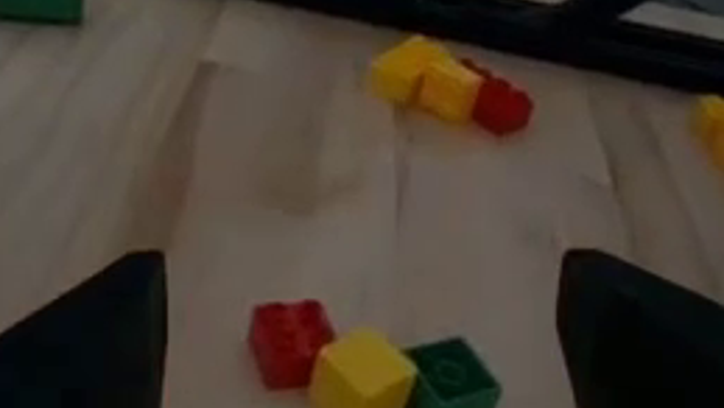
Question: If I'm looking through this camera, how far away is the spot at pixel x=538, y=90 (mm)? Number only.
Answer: 681

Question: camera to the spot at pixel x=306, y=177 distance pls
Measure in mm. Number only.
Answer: 526

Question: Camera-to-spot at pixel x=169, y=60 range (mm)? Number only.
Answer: 603

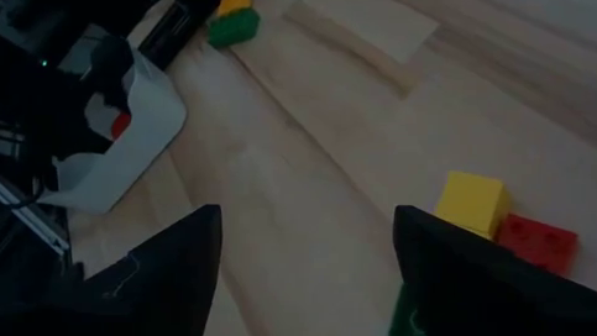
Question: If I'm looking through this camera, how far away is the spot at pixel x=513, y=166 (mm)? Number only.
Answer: 251

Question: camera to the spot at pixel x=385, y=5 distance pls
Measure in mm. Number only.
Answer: 358

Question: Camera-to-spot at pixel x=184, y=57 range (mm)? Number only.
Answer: 532

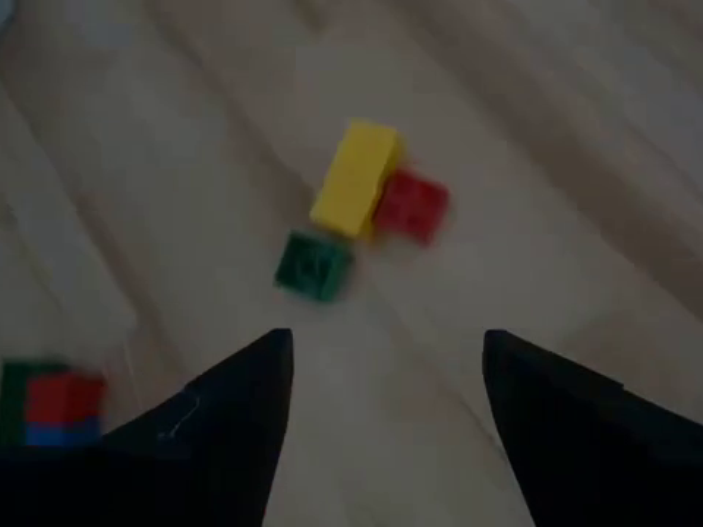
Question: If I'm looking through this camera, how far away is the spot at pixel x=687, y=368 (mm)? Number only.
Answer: 233

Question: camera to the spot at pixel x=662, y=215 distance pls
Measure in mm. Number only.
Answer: 246

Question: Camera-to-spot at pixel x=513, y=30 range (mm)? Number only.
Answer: 281

